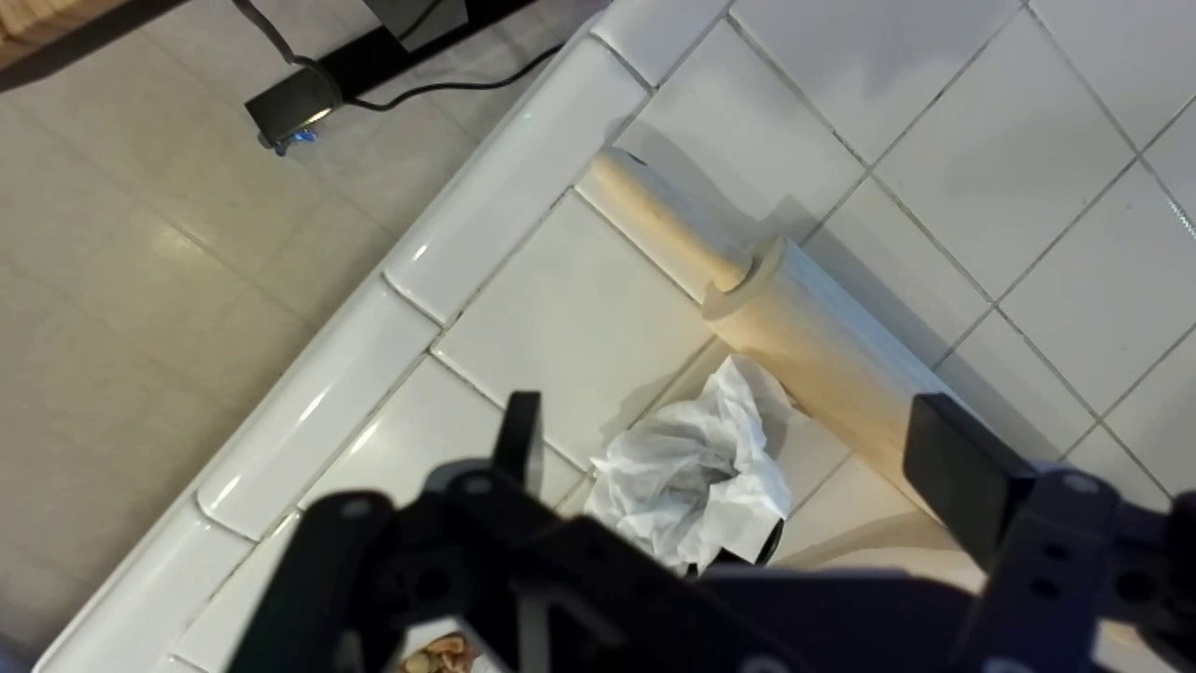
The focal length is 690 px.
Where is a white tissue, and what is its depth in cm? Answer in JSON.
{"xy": [691, 494], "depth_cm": 32.0}
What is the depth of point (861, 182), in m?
0.36
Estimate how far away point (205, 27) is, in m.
1.12
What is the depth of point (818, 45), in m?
0.34
